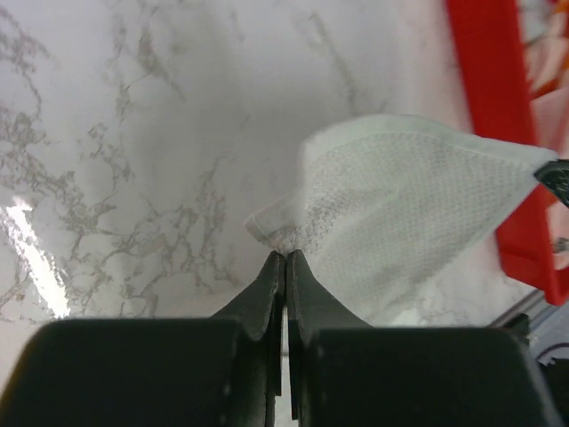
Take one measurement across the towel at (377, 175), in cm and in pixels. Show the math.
Actual size ≈ 10.6 cm
Edges: (321, 132), (471, 246)
Apparent size = √((471 - 321)² + (246 - 132)²) = 188 px
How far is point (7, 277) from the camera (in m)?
0.226
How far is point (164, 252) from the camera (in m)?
0.272
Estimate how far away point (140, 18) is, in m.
0.237
